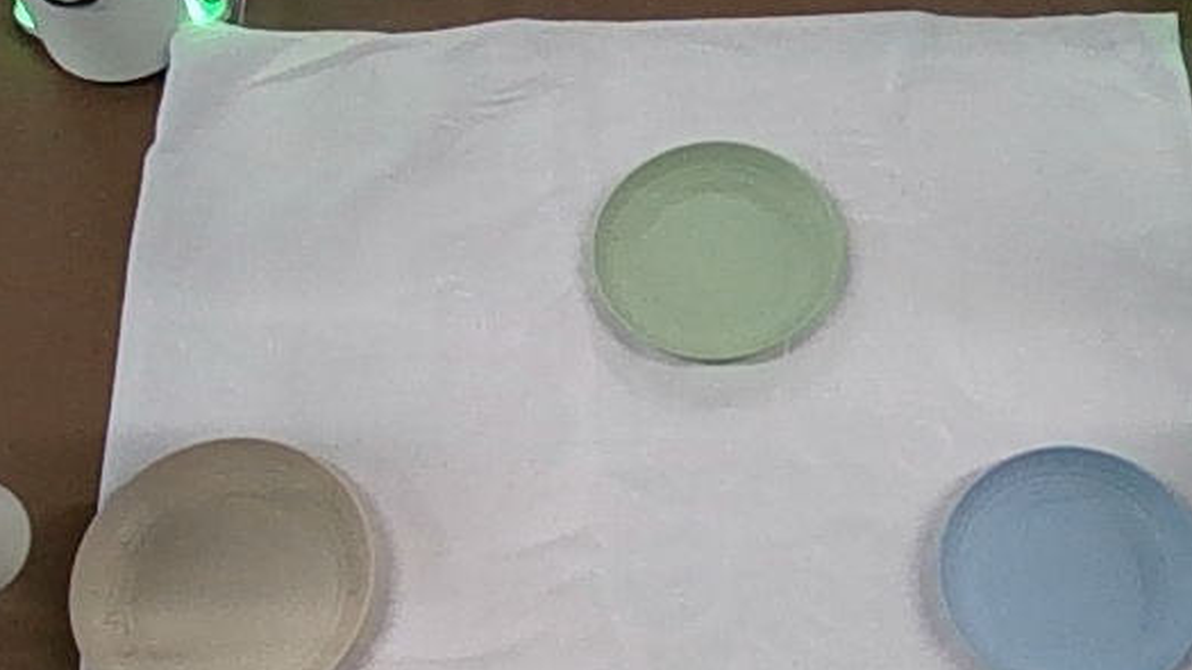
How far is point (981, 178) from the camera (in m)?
1.243
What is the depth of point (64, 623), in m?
1.112
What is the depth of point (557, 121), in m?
1.250
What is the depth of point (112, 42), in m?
1.254
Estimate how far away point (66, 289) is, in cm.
123.1
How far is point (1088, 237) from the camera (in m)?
1.220
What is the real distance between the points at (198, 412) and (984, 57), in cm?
73.0
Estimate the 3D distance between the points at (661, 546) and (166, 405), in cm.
41.9
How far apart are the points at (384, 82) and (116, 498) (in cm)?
43.0
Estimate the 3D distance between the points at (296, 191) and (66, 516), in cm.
32.7
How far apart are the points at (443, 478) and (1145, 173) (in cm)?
64.3
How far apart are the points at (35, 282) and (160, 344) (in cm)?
14.4
